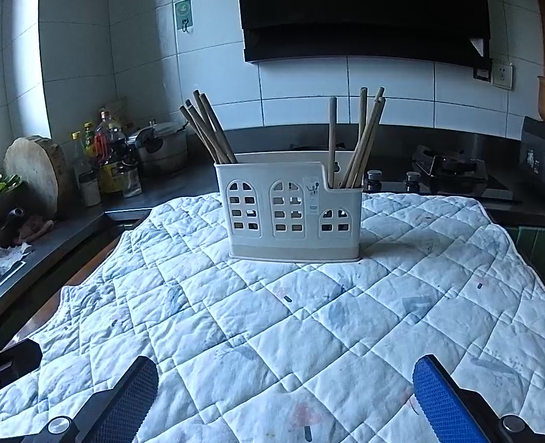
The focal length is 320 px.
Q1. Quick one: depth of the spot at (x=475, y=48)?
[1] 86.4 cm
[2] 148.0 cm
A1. [1]

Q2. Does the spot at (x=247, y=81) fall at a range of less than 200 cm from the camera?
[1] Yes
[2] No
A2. [1]

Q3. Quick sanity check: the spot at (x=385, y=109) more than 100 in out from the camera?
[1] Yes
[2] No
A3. [2]

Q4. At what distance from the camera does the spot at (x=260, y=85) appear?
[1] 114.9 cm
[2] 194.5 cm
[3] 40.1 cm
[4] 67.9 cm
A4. [1]

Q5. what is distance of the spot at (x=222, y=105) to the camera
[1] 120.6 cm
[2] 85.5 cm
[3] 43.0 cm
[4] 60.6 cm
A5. [1]

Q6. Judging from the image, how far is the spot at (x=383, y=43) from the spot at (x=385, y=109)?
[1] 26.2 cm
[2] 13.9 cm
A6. [1]

